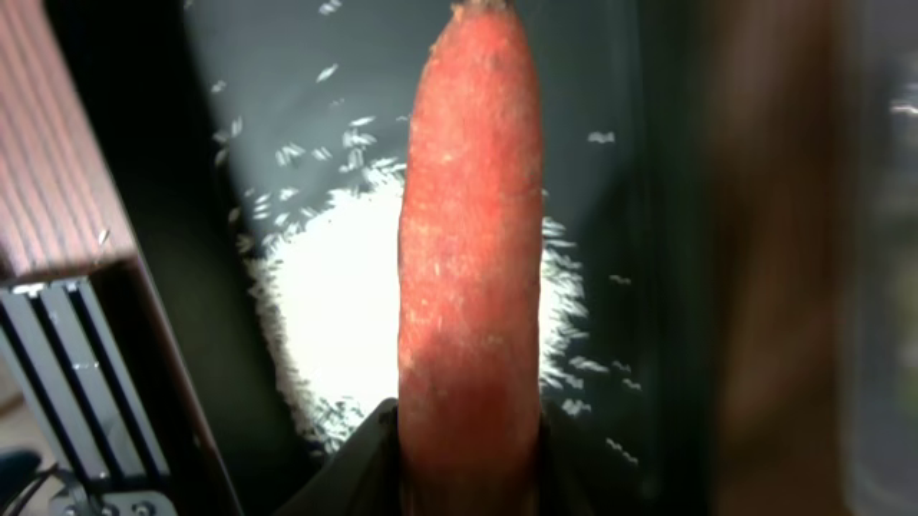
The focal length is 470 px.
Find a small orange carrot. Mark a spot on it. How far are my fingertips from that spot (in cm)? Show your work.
Where the fingertips would meet: at (456, 423), depth ≈ 9.5 cm
Small orange carrot: at (471, 228), depth ≈ 7.0 cm
Ahead = object depth - fingertip depth = 7.0 - 9.5 = -2.5 cm
Right of the fingertips ≈ 0.2 cm
Down from the fingertips ≈ -3.8 cm
Straight-line distance = sqrt(ahead^2 + right^2 + down^2) = sqrt((-2.5)^2 + 0.2^2 + (-3.8)^2) = 4.6 cm
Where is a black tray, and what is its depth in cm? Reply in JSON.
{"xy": [215, 171], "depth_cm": 19.0}
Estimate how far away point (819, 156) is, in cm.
16.4
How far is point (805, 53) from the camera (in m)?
0.155
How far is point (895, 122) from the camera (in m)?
0.157
